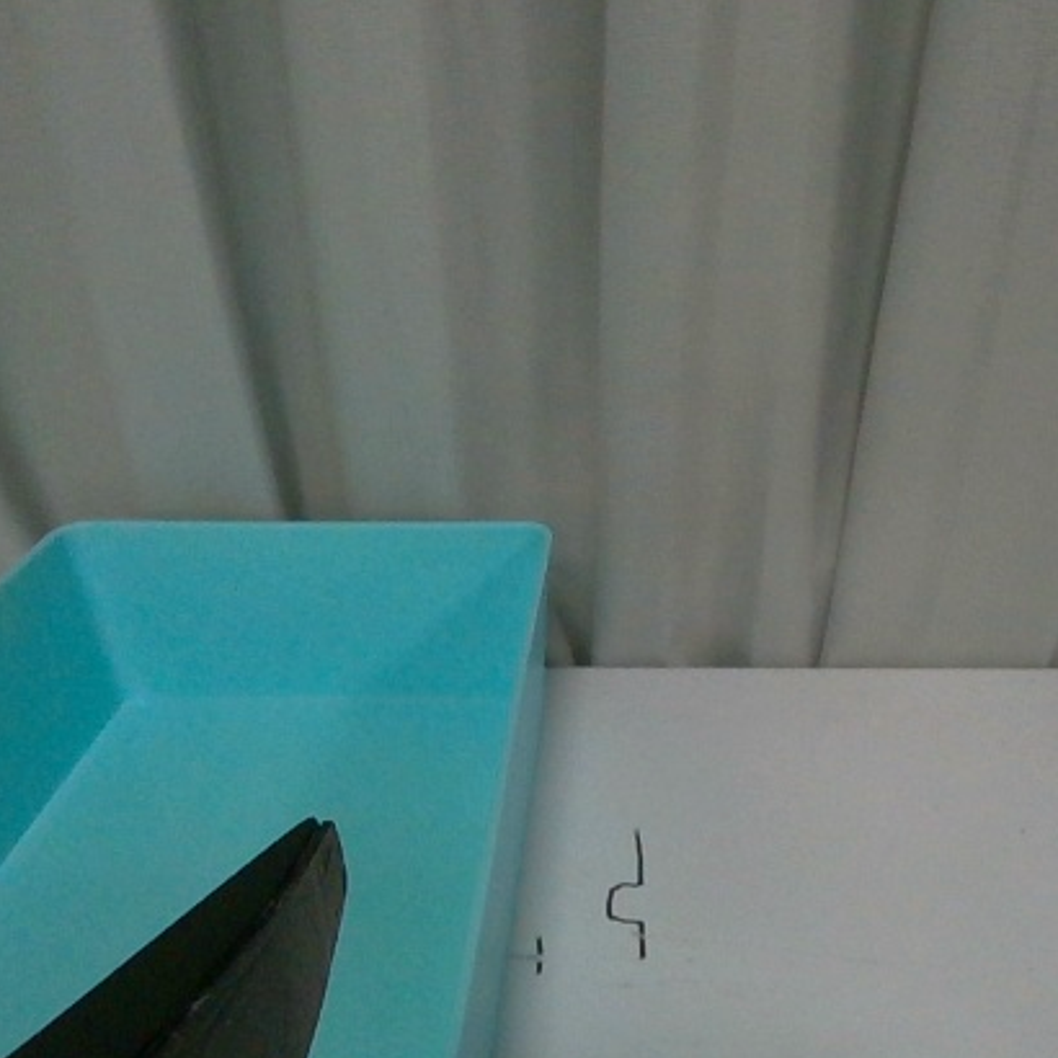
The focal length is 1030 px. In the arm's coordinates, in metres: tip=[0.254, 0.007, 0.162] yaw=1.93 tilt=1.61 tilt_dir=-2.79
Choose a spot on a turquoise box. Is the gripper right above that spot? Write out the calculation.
Turquoise box: at (161, 803)
Spot straight below the gripper: below the picture
Gap right in the picture: about -0.227 m
Gap up in the picture: about 0.300 m
Picture right, in the arm's axes = (cos(yaw), sin(yaw)) = (cos(1.93), sin(1.93)) = (-0.352, 0.936)
Picture up, in the arm's axes = (-sin(yaw), cos(yaw)) = (-0.936, -0.352)
Move = gap right * picture right + gap up * picture up = -0.227 * (-0.352, 0.936) + 0.300 * (-0.936, -0.352) = (-0.201, -0.318) m
New position = tip + move = (0.254, 0.007) + (-0.201, -0.318) = (0.053, -0.311) m
Length of the move = sqrt((-0.201)^2 + (-0.318)^2) = 0.376 m
Lined up (within 0.02 m)? 0.376 >= 0.02, so no
